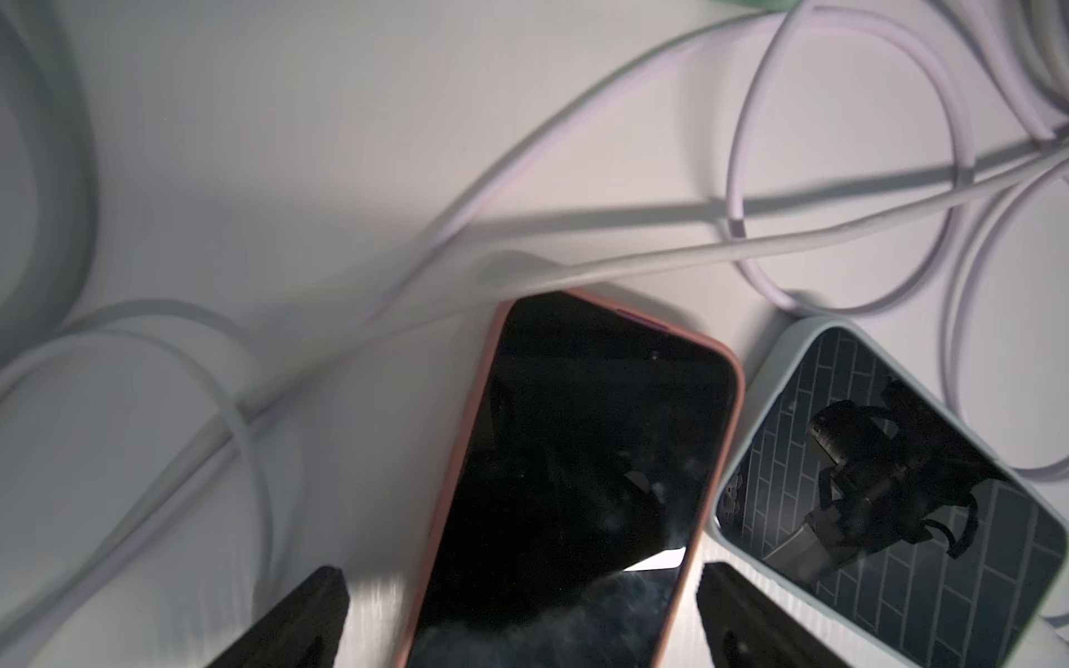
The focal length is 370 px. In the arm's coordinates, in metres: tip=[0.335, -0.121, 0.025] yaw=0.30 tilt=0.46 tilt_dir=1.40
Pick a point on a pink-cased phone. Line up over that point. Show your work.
Pink-cased phone: pixel (579, 462)
Spot straight below the gripper: (524, 552)
Error right in the image ~ 0.014 m
Error up in the image ~ 0.022 m
Image right, in the arm's axes = (cos(yaw), sin(yaw)) = (cos(0.30), sin(0.30)) = (0.955, 0.296)
Image up, in the arm's axes = (-sin(yaw), cos(yaw)) = (-0.296, 0.955)
Move = error right * image right + error up * image up = 0.014 * (0.955, 0.296) + 0.022 * (-0.296, 0.955) = (0.007, 0.025) m
New position = tip + move = (0.335, -0.121) + (0.007, 0.025) = (0.342, -0.096) m
Distance to move = sqrt(0.007**2 + 0.025**2) = 0.026 m
Lined up to begin with (within 0.02 m)? 0.026 >= 0.02, so no
